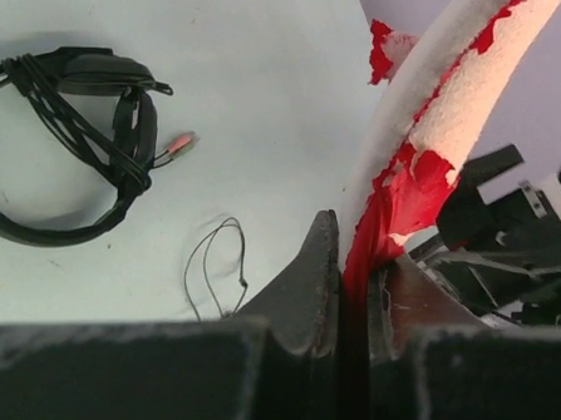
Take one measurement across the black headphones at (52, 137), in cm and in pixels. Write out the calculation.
True span ≈ 18.0 cm
Opposite edges: (30, 245), (72, 46)
Span in the image = sqrt((72 - 30)^2 + (245 - 46)^2) = 203 px
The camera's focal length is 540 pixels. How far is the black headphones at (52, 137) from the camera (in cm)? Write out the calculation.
Distance from the camera = focal length * true span / span in the image = 540 * 18.0 / 203 = 47.9 cm
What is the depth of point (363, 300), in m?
0.09
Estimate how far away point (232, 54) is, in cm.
69.7
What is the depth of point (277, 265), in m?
0.66
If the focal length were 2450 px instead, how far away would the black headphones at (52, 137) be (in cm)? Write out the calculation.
Distance from the camera = focal length * true span / span in the image = 2450 * 18.0 / 203 = 217.2 cm
